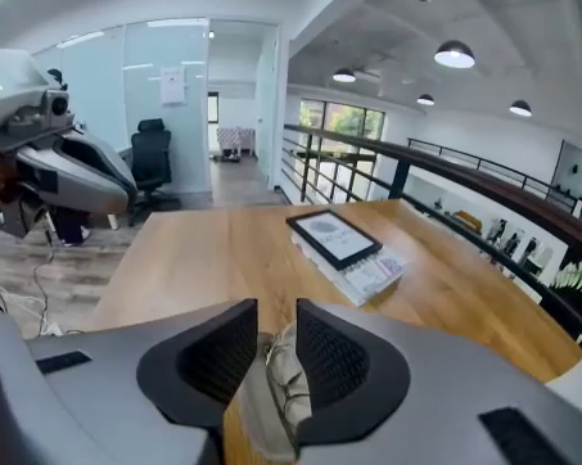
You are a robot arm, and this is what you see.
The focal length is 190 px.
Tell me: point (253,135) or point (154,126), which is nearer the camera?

point (154,126)

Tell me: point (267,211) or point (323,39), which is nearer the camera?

point (267,211)

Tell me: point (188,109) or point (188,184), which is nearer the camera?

point (188,109)

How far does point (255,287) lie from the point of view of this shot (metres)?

0.39

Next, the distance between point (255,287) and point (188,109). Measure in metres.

3.19

